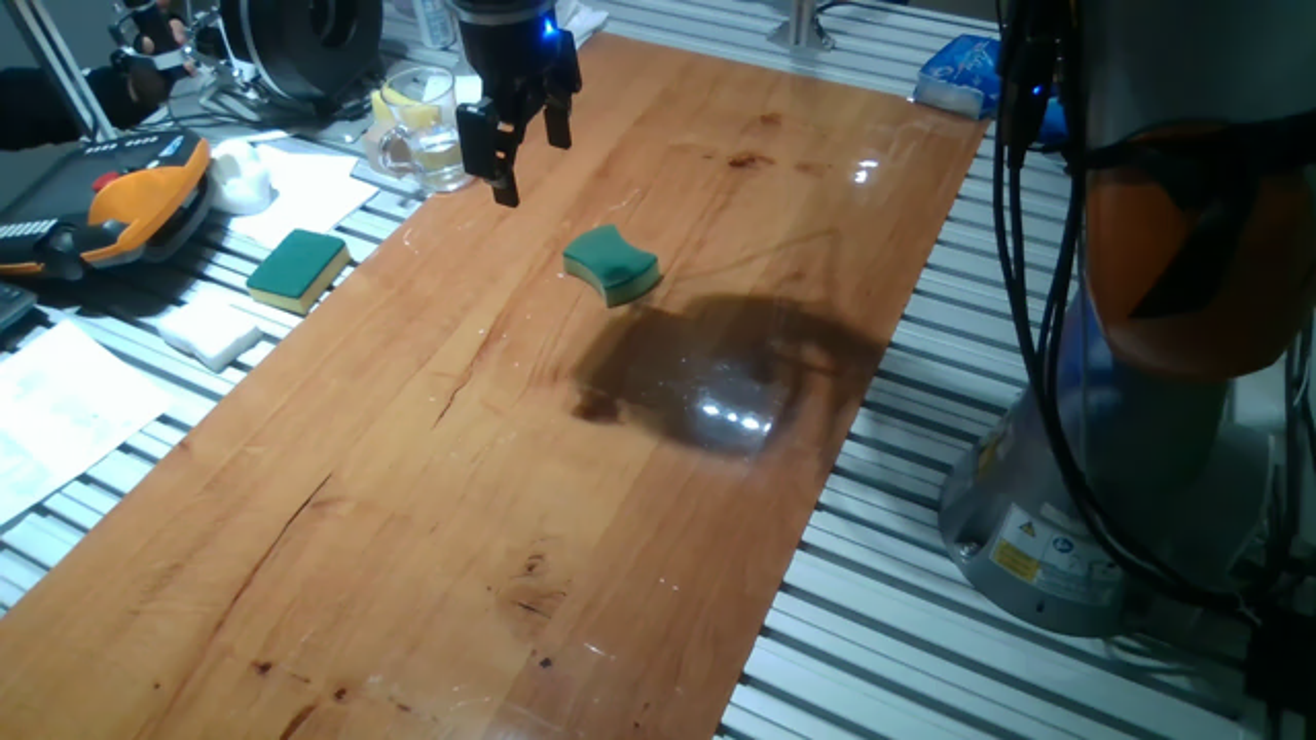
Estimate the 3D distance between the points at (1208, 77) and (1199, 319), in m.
0.120
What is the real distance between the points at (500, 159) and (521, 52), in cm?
9.1
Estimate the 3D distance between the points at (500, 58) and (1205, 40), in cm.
47.2
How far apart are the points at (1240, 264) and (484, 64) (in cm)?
52.6
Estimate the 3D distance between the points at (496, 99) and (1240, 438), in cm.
59.6
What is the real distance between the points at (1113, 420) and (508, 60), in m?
0.510
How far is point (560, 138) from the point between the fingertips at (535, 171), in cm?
4.3
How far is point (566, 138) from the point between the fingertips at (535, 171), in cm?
4.4
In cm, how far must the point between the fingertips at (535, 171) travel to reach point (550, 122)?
4.9
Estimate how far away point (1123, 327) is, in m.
0.513
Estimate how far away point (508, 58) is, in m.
0.716
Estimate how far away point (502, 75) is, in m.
0.726
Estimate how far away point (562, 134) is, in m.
0.852
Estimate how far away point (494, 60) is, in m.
0.719
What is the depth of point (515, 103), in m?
0.756
